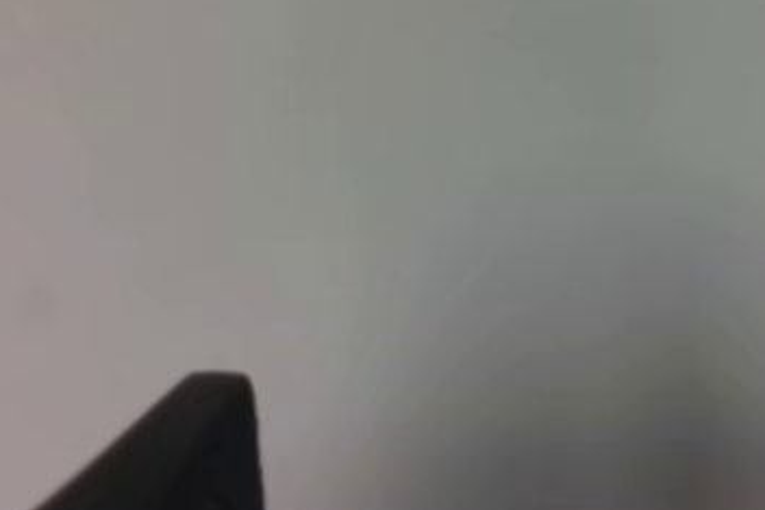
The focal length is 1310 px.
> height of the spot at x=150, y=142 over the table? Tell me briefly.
It's 0.0 centimetres up.
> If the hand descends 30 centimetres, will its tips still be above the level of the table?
no
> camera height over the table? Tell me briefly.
The camera is at 34.8 centimetres.
